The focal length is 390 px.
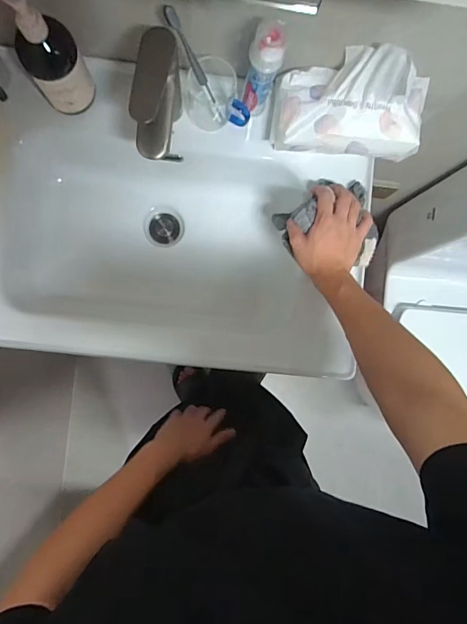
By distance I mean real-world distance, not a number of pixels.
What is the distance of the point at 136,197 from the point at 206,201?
0.442 ft

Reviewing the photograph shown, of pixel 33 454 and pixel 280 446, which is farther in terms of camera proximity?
pixel 33 454

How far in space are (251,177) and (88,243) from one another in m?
0.331

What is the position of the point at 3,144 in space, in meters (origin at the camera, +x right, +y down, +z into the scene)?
(-0.364, -0.265, 0.607)

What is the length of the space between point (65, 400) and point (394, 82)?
4.389ft

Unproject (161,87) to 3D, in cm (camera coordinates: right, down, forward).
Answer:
(-9.0, -27.8, 48.3)

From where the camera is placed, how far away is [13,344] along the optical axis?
2.149 feet

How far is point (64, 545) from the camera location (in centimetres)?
39.9

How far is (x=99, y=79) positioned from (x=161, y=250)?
30.4cm

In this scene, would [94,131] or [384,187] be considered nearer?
[94,131]

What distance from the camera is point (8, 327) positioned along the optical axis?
645 mm

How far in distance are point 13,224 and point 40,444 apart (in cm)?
91.9

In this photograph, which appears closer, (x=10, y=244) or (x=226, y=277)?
(x=10, y=244)

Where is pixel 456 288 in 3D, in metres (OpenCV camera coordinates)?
(0.651, -0.069, 1.168)

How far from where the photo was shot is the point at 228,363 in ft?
2.275

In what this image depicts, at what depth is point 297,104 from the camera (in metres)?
0.563

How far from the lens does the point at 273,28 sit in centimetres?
46.4

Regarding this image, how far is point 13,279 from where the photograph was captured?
64.7 centimetres

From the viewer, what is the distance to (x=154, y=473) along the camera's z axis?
532 mm

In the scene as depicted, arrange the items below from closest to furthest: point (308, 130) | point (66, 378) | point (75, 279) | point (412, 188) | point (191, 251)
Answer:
point (308, 130) → point (75, 279) → point (191, 251) → point (412, 188) → point (66, 378)

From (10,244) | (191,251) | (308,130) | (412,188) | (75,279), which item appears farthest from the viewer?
(412,188)

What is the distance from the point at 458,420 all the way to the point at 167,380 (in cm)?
119.0

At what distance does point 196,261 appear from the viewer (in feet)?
2.619
